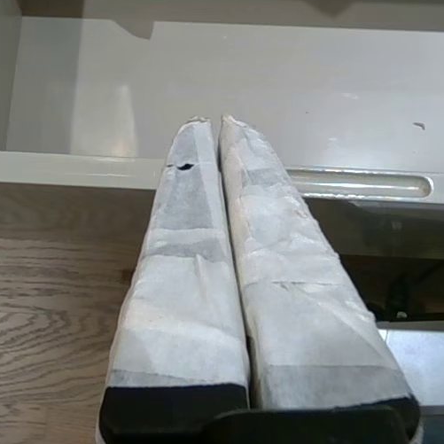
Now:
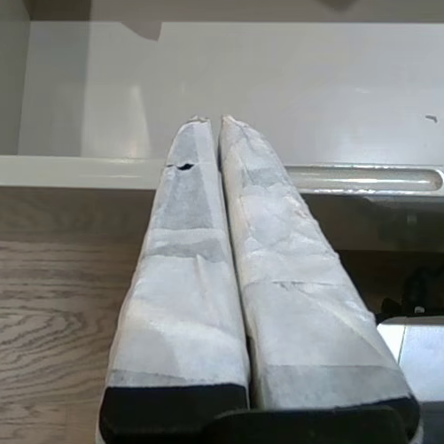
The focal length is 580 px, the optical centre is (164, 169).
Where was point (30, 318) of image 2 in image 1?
[13, 315]
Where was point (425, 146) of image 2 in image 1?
[413, 153]
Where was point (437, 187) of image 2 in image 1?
[425, 194]
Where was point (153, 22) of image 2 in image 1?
[146, 21]
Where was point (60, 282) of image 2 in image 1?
[44, 279]
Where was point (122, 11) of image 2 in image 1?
[115, 8]
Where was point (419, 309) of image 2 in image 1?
[402, 314]
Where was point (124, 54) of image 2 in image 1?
[115, 52]
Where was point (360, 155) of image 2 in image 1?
[348, 160]
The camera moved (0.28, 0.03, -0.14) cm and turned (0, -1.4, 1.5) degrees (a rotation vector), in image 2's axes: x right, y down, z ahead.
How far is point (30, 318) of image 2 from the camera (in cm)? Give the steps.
In image 1: (13, 315)
Lens distortion: small
Corrected for the turn = (13, 315) rotated by (0, 1.4, -1.5) degrees = (32, 318)
Parallax in x = 32 - 30 = 2 px, too small to triangulate
Depth by eye ≈ 89.8 cm
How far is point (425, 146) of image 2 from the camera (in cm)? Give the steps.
In image 1: (413, 153)
Lens distortion: small
Corrected for the turn = (413, 153) rotated by (0, 1.4, -1.5) degrees = (429, 146)
Parallax in x = 429 - 425 = 4 px, too small to triangulate
Depth by eye ≈ 55.0 cm
